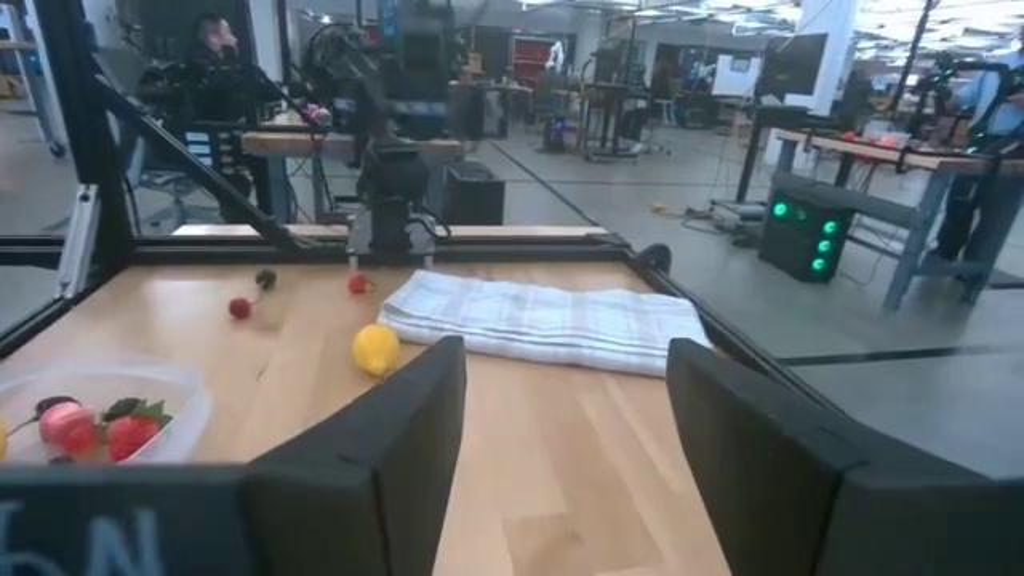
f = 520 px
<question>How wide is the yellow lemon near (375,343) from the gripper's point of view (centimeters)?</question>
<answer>~4.4 cm</answer>
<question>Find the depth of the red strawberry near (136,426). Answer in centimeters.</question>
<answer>~34.3 cm</answer>
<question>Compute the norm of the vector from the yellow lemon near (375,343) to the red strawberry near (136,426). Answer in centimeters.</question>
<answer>~18.6 cm</answer>
